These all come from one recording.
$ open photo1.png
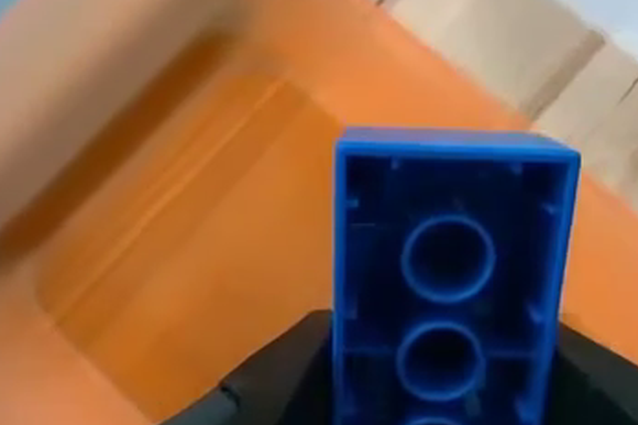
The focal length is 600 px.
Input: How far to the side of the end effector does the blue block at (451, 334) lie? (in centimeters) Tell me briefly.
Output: Best guess: 0.1 cm to the right.
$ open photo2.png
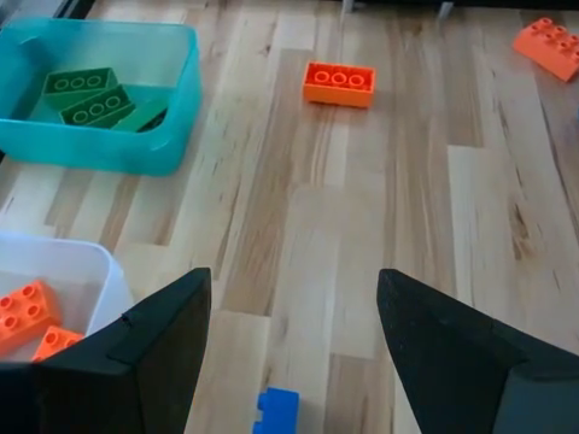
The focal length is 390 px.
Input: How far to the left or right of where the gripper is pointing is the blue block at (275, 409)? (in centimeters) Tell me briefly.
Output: Approximately 0.5 cm to the left.
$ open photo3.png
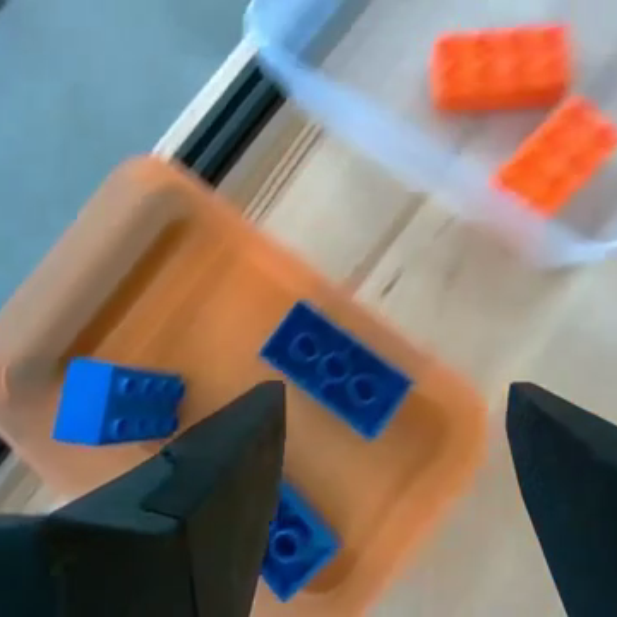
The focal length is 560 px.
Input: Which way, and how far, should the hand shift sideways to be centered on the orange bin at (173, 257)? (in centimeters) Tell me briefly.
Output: 10.5 cm to the left, roughly.
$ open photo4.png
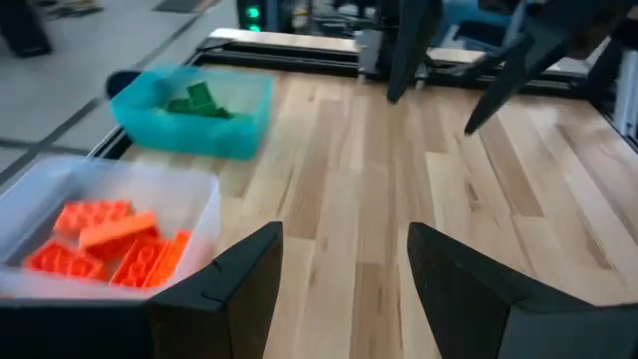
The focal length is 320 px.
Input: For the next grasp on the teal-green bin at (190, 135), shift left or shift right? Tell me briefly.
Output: The teal-green bin at (190, 135)? left.
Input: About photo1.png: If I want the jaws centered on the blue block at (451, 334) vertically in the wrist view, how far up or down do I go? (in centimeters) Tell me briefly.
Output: About 1.1 cm up.
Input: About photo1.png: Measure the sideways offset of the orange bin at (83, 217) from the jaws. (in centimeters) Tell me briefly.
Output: For the orange bin at (83, 217): 10.4 cm to the left.
